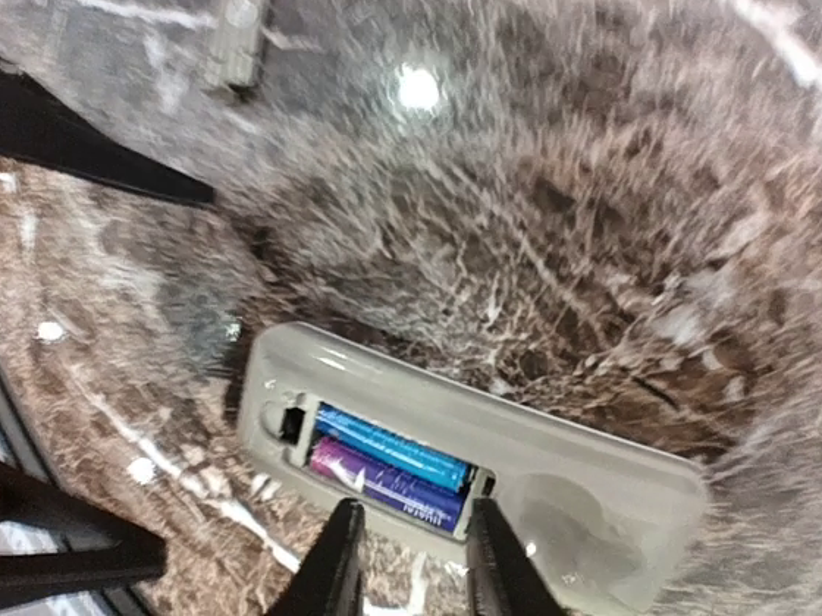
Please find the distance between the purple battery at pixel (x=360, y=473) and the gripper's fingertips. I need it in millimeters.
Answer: 33 millimeters
